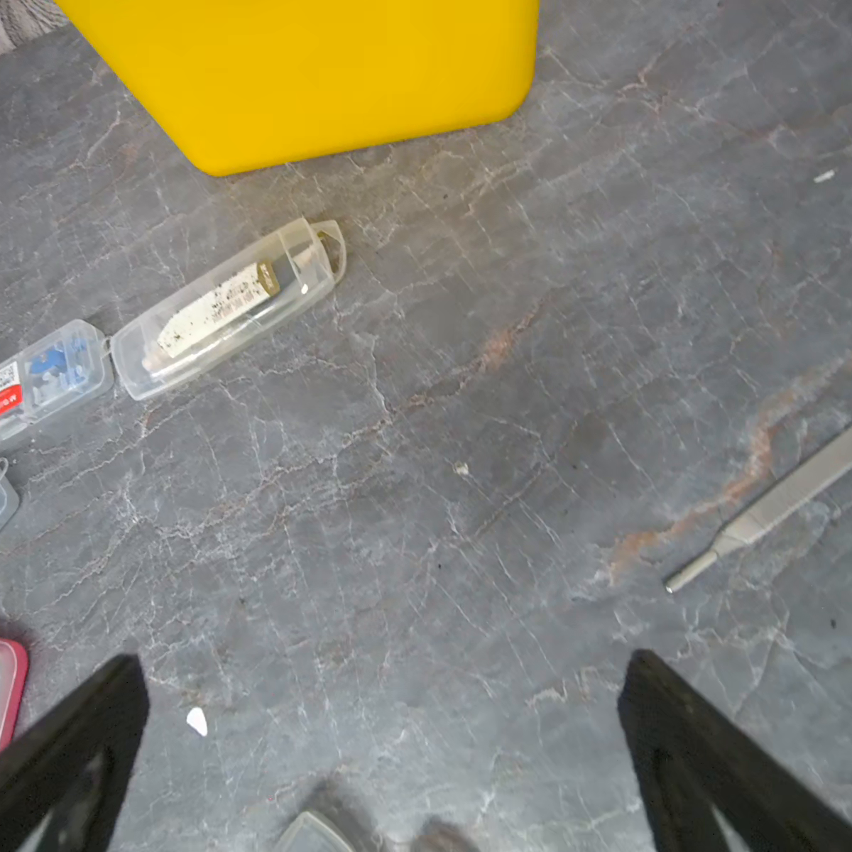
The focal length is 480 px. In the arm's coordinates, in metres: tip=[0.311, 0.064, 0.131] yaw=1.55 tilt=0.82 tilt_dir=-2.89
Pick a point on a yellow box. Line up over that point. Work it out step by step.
Yellow box: at (267, 81)
Where the gripper would land: (450, 633)
Offset right in the image ≈ -0.068 m
Offset up in the image ≈ 0.226 m
Image right, in the arm's axes = (cos(yaw), sin(yaw)) = (cos(1.55), sin(1.55)) = (0.021, 1.000)
Image up, in the arm's axes = (-sin(yaw), cos(yaw)) = (-1.000, 0.021)
Move = offset right * image right + offset up * image up = -0.068 * (0.021, 1.000) + 0.226 * (-1.000, 0.021) = (-0.227, -0.063) m
New position = tip + move = (0.311, 0.064) + (-0.227, -0.063) = (0.084, 0.001) m
Distance to move = sqrt((-0.227)^2 + (-0.063)^2) = 0.236 m
Lined up to begin with (within 0.02 m)? 0.236 >= 0.02, so no
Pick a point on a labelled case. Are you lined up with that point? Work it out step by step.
Labelled case: at (59, 374)
Where the gripper would land: (450, 633)
Offset right in the image ≈ -0.218 m
Offset up in the image ≈ 0.123 m
Image right, in the arm's axes = (cos(yaw), sin(yaw)) = (cos(1.55), sin(1.55)) = (0.021, 1.000)
Image up, in the arm's axes = (-sin(yaw), cos(yaw)) = (-1.000, 0.021)
Move = offset right * image right + offset up * image up = -0.218 * (0.021, 1.000) + 0.123 * (-1.000, 0.021) = (-0.128, -0.215) m
New position = tip + move = (0.311, 0.064) + (-0.128, -0.215) = (0.183, -0.151) m
Distance to move = sqrt((-0.128)^2 + (-0.215)^2) = 0.250 m
Lined up (within 0.02 m)? 0.250 >= 0.02, so no
